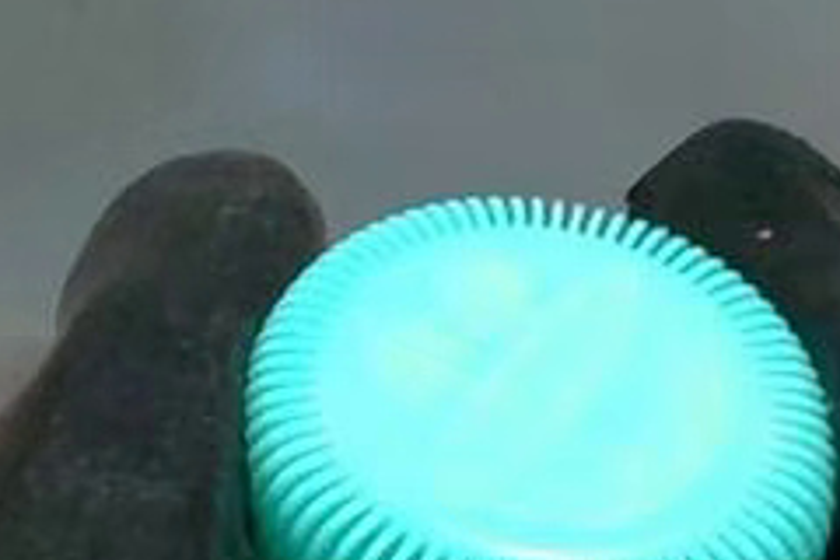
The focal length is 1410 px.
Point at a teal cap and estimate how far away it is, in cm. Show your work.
Position in the image: (537, 428)
Edges: (257, 518), (827, 518)
Span in pixels = 827 - 257 = 570 px
Real span ≈ 2.6 cm
Depth = focal length * real span / span in pixels = 1410 * 2.6 / 570 = 6.4 cm
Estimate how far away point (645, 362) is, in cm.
6.8
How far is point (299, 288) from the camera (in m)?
0.07
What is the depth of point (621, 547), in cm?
6.1
